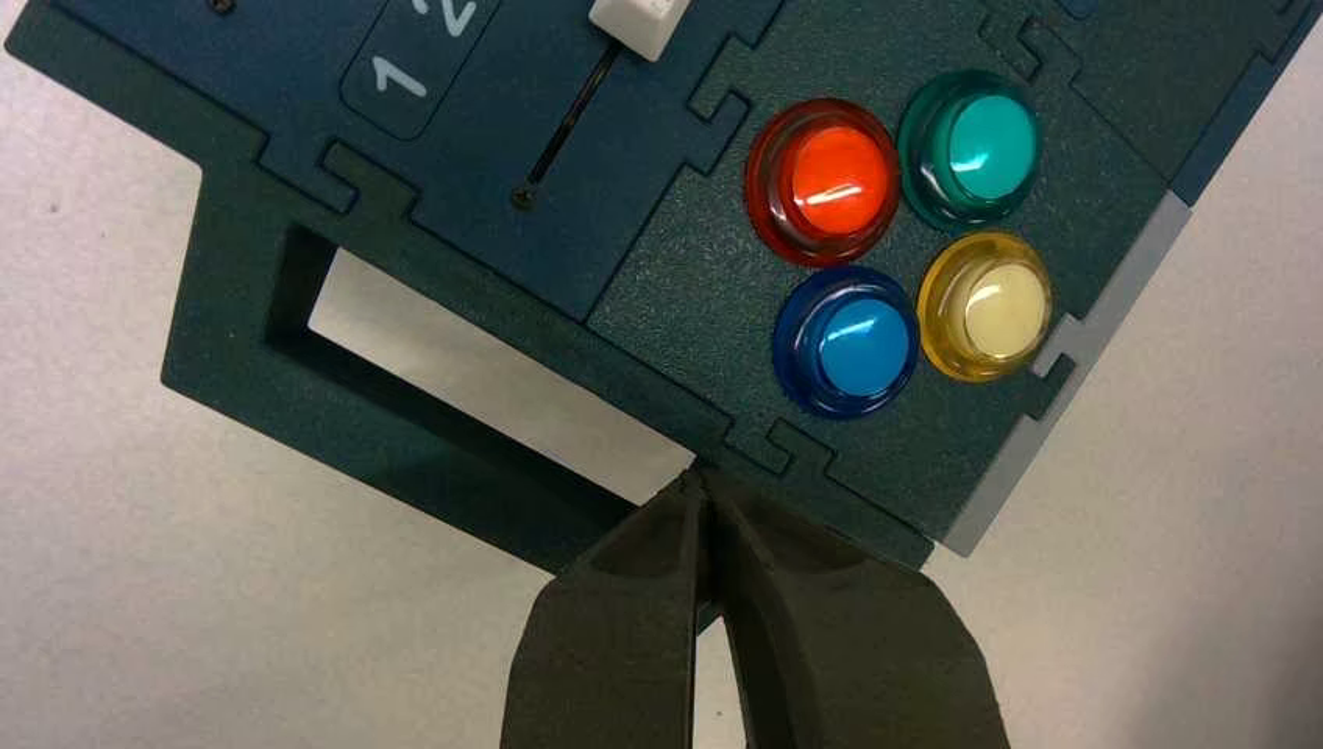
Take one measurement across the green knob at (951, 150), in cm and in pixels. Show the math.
Real span ~ 2.8 cm
Edge pixels: (902, 156), (1040, 141)
Span in pixels = sqrt((1040 - 902)**2 + (156 - 141)**2) = 139 px
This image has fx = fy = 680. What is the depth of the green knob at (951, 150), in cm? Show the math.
Distance = focal length * real span / span in pixels = 680 * 2.8 / 139 = 13.7 cm
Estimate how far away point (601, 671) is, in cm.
7.0
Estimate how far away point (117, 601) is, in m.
0.21
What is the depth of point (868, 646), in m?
0.07
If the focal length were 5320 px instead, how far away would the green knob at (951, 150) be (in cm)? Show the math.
Distance = focal length * real span / span in pixels = 5320 * 2.8 / 139 = 107.2 cm
